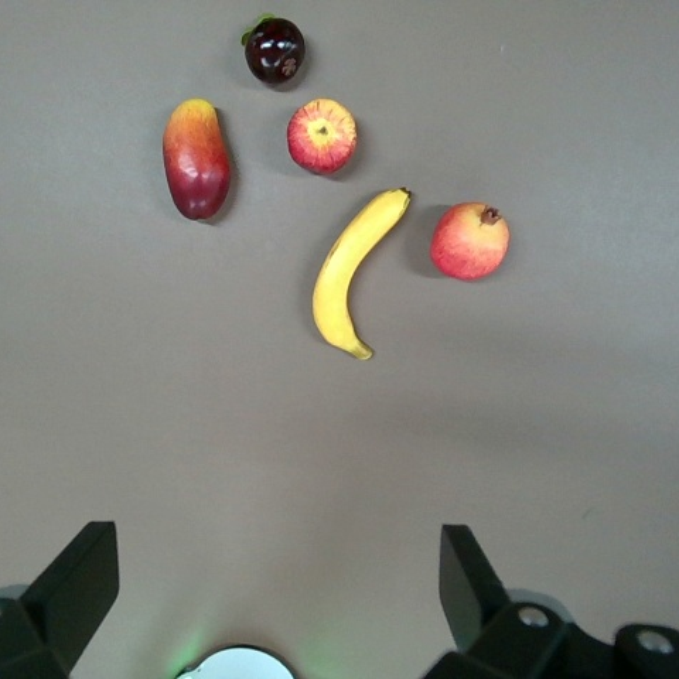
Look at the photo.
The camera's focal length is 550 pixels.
Query: In a Cartesian frame with y pointing up over the image, would subtracting the y of the banana from the y of the apple give a negative or positive number?
Result: positive
Query: If I'm facing the camera, should I look to my left or right of the apple to find the crowned red fruit seen at 471,241?
Result: left
Query: If paint floods the photo upward from the bottom, does the banana stay clear of it longer than the dark fruit seen at 273,50?
Result: no
Query: Suppose a gust pushed the banana leftward in the camera's view. Would that bring it nearer to the mango-like fruit seen at 197,157 side to side?
Result: yes
Query: Rotate the picture so its left edge becomes the top. Is the crowned red fruit seen at 471,241 now below or above the banana?
Result: below
